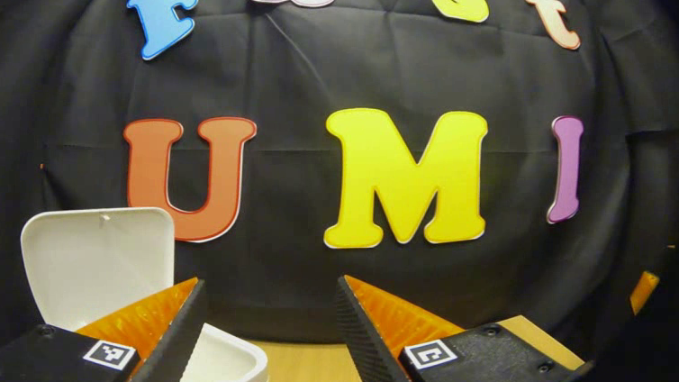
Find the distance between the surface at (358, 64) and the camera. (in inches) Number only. 21.2
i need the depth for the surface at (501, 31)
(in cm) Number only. 53.8
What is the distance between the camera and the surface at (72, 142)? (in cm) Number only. 46.0
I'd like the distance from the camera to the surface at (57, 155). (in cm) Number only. 45.0
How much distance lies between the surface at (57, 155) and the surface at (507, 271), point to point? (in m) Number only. 1.139
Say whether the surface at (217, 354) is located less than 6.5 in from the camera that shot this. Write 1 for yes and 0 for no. 0
